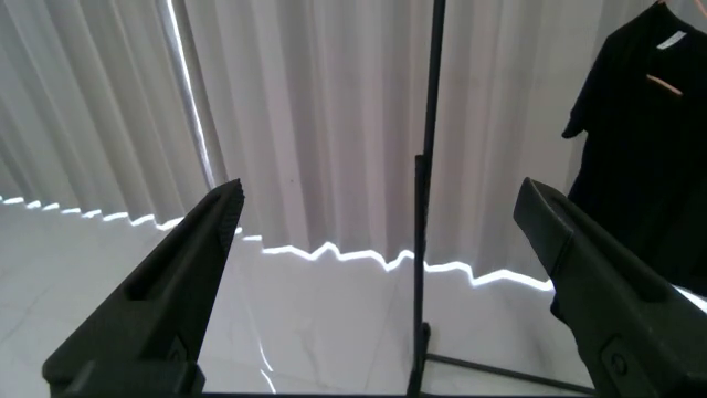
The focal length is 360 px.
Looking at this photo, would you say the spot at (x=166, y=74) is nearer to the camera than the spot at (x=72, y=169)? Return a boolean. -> true
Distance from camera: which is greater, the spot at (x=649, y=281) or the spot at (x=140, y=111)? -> spot at (x=140, y=111)
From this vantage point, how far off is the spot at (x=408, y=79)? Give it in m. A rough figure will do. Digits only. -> 1.3
